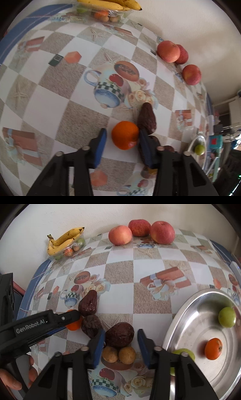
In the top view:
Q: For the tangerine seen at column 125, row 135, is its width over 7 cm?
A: no
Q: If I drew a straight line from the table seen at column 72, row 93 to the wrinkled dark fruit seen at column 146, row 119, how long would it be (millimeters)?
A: around 114 mm
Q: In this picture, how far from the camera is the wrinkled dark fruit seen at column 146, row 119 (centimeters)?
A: around 12.8 cm
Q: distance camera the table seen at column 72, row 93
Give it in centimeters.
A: around 12.0 cm
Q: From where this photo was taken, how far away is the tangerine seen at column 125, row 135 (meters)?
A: around 0.109 m
